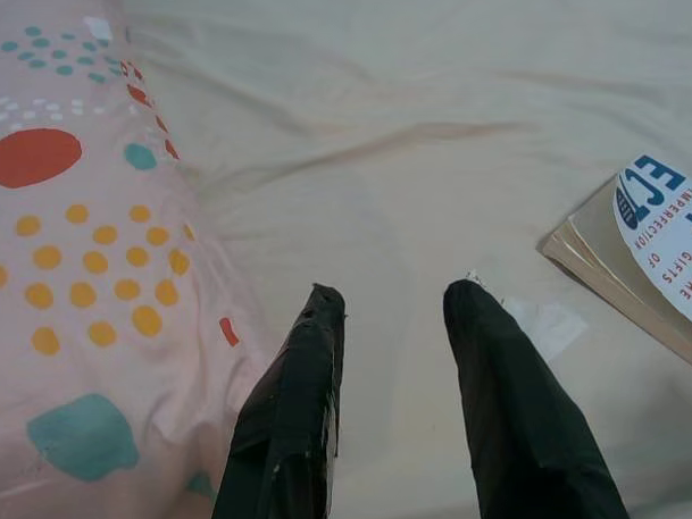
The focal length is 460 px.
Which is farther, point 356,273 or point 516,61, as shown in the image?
point 516,61

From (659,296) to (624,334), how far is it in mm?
38

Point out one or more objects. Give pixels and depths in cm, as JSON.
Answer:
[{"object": "book", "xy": [651, 260], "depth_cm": 34.5}]

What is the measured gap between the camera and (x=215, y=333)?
0.268 meters

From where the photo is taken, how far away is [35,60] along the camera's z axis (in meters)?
0.392

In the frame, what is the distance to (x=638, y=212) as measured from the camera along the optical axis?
0.372 metres

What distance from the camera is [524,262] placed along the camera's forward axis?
39.1 cm

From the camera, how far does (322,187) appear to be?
45.9cm

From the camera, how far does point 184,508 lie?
286 millimetres

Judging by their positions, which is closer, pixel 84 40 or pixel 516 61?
pixel 84 40

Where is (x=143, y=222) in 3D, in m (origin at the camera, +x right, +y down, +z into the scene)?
(-0.129, -0.024, 0.296)

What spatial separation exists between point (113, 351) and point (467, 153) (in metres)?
0.362

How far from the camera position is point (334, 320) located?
0.311 feet

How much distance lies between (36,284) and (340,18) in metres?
0.510

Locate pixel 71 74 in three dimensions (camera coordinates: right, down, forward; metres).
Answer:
(-0.231, -0.156, 0.389)

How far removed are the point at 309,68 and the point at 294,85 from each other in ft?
0.110

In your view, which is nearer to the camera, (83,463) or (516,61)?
(83,463)

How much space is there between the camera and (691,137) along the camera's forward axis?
44.6 cm
